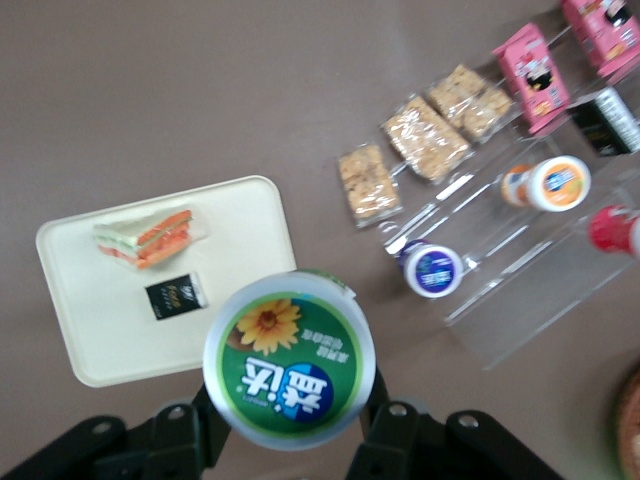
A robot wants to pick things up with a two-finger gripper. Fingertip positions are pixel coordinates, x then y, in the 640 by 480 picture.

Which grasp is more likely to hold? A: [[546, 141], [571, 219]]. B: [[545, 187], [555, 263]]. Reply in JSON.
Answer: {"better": "A", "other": "finger_hits_object"}

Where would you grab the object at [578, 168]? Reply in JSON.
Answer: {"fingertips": [[545, 149], [546, 220]]}

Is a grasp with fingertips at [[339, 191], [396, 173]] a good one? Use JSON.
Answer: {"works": true}

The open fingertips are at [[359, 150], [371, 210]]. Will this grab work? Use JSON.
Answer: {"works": false, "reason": "finger_hits_object"}

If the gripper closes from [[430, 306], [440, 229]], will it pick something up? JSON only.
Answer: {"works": true}

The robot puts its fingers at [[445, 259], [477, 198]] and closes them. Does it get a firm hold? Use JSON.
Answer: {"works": false, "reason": "finger_hits_object"}

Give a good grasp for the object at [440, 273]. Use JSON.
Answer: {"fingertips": [[406, 293], [449, 239]]}

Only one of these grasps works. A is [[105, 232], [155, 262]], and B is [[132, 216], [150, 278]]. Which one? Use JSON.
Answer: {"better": "B", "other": "slips"}

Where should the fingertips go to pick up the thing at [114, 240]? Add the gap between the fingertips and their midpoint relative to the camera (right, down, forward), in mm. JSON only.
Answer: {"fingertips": [[126, 218], [134, 276]], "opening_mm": 78, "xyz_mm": [-256, 9, 507]}

